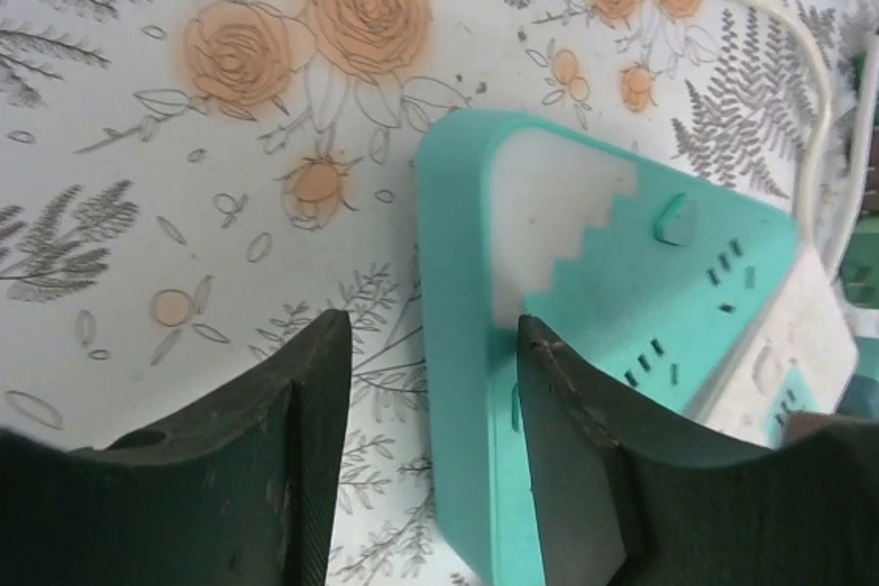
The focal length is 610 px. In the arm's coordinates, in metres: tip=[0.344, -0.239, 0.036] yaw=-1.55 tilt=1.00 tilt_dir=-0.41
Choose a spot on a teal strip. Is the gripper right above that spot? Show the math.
Teal strip: at (634, 278)
Spot straight below the gripper: (369, 313)
Gap right in the picture: about 0.065 m
Gap up in the picture: about 0.010 m
Picture right, in the arm's axes = (cos(yaw), sin(yaw)) = (cos(-1.55), sin(-1.55)) = (0.021, -1.000)
Picture up, in the arm's axes = (-sin(yaw), cos(yaw)) = (1.000, 0.021)
Move = gap right * picture right + gap up * picture up = 0.065 * (0.021, -1.000) + 0.010 * (1.000, 0.021) = (0.011, -0.065) m
Target = tip + move = (0.344, -0.239) + (0.011, -0.065) = (0.355, -0.304) m
Distance to move = sqrt(0.011^2 + (-0.065)^2) = 0.066 m
Lined up (within 0.02 m)? 0.066 >= 0.02, so no
